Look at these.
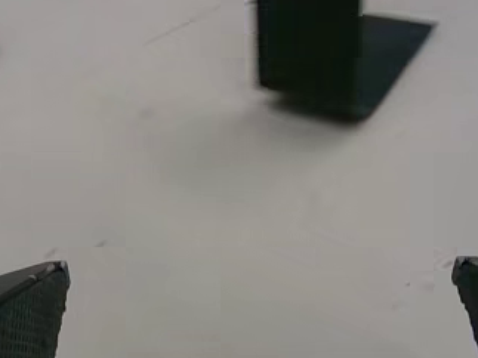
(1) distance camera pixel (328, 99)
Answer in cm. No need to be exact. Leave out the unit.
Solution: 28
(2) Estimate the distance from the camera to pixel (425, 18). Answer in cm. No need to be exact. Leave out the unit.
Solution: 37
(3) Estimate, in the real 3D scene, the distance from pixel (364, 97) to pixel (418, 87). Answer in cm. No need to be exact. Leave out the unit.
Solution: 4
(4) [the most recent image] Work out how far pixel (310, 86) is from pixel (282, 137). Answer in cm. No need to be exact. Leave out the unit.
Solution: 3
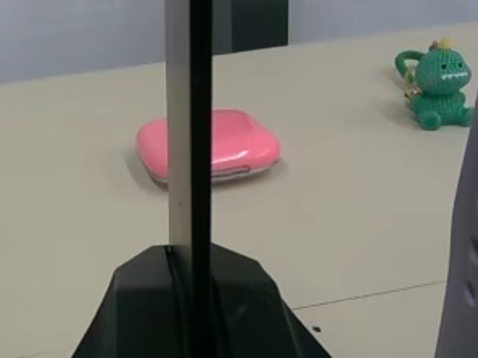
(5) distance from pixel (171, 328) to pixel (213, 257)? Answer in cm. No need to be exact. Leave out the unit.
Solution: 2
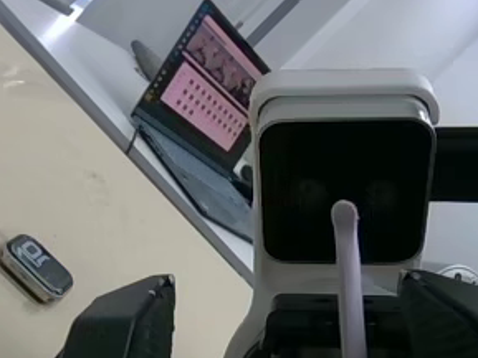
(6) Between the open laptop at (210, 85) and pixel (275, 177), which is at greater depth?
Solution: open laptop at (210, 85)
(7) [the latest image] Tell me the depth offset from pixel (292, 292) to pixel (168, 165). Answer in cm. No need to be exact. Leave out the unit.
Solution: 86
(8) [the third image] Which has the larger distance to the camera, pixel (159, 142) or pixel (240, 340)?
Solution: pixel (159, 142)
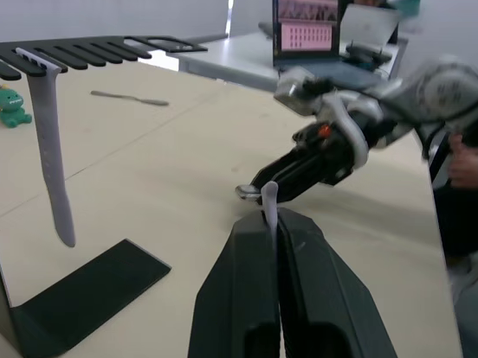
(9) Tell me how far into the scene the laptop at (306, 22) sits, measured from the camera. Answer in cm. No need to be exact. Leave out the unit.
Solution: 113
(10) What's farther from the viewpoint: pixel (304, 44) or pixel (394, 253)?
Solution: pixel (304, 44)
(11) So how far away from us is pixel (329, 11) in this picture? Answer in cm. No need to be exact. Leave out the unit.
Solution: 119
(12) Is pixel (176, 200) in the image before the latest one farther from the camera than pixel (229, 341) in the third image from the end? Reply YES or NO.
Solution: YES
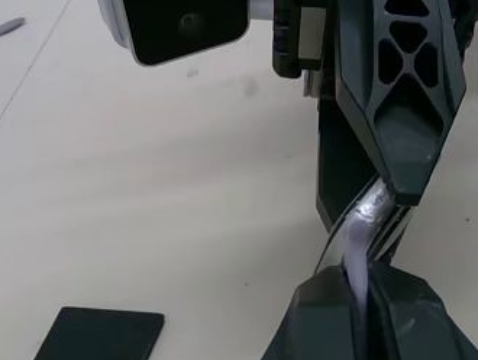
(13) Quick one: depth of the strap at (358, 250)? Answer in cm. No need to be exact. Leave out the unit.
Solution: 9
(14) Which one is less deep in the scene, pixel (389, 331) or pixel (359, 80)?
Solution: pixel (389, 331)
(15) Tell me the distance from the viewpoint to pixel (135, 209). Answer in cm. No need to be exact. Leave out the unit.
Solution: 32
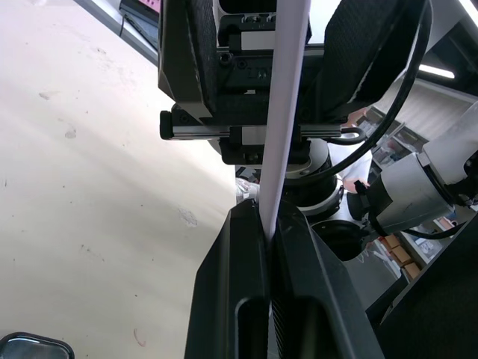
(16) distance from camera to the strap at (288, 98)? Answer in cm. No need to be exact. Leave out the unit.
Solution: 6
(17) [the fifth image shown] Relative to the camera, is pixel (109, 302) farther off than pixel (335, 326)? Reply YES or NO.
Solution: YES
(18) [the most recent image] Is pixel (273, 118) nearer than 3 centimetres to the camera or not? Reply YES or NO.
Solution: NO
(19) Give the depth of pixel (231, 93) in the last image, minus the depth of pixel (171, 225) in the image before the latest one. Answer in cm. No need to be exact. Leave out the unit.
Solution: -18
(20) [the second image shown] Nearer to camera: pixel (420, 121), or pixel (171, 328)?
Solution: pixel (171, 328)
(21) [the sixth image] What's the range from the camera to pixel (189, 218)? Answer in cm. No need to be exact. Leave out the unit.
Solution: 31
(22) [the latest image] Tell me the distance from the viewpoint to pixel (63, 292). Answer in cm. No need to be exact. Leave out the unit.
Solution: 17
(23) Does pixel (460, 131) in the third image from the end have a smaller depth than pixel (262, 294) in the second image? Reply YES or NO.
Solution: NO
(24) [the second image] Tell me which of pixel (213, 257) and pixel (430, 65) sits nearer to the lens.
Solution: pixel (213, 257)
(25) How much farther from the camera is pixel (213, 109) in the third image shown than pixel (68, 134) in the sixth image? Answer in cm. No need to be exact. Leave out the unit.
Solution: 97
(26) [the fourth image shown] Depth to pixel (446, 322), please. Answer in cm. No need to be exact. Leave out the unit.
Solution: 27
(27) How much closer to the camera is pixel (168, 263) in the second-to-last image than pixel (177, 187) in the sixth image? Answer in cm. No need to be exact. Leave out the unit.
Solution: 5
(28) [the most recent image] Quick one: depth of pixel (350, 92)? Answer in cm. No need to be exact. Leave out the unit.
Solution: 8
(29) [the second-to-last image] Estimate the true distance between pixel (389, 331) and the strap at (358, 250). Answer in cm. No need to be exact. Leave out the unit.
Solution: 2
